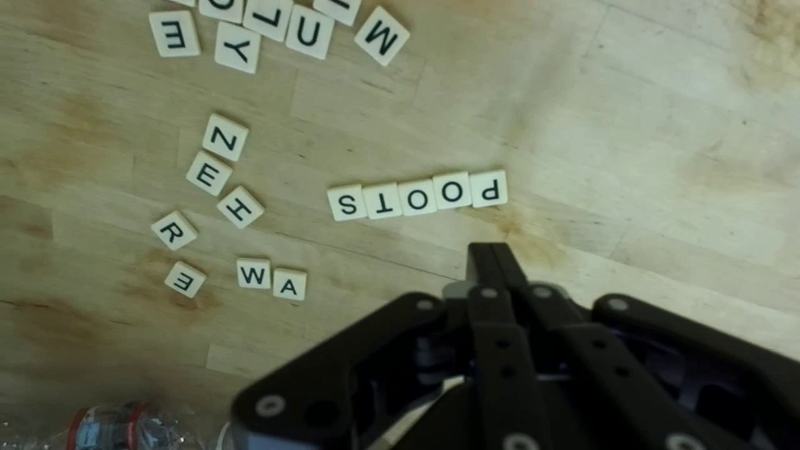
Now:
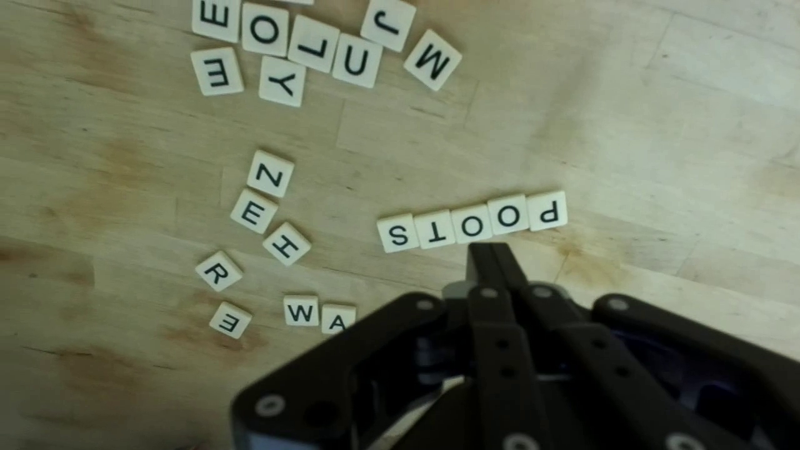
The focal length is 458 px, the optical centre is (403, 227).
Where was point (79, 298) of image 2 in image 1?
[37, 250]
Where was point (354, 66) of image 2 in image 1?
[306, 37]
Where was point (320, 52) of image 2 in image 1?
[274, 21]
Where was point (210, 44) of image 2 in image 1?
[168, 6]
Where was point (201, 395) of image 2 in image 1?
[156, 352]
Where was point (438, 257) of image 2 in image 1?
[386, 228]
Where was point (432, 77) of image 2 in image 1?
[381, 53]
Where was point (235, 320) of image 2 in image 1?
[189, 279]
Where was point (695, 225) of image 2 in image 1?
[627, 210]
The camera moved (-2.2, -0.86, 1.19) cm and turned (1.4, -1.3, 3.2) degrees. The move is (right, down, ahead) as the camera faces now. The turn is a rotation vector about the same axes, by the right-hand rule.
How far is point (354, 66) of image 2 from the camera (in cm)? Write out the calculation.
In image 1: (306, 37)
Lens distortion: small
With the camera's turn undone = (306, 37) rotated by (-1.4, 1.3, -3.2) degrees = (308, 56)
Parallax in x = 308 - 354 = -46 px
Pixels from centre = 308 - 403 = -95 px
Depth = (focal length × move right - pixels from centre × move ahead) / parallax = (458 × (-2.2) - (-95) × 1.19) / (-46) = (-1007.6 - (-113.05)) / (-46) = -894.55 / (-46) = 19.4 cm
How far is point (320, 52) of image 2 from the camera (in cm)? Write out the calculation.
In image 1: (274, 21)
Lens distortion: small
With the camera's turn undone = (274, 21) rotated by (-1.4, 1.3, -3.2) degrees = (276, 43)
Parallax in x = 276 - 320 = -44 px
Pixels from centre = 276 - 403 = -127 px
Depth = (focal length × move right - pixels from centre × move ahead) / parallax = (458 × (-2.2) - (-127) × 1.19) / (-44) = (-1007.6 - (-151.13)) / (-44) = -856.47 / (-44) = 19.5 cm
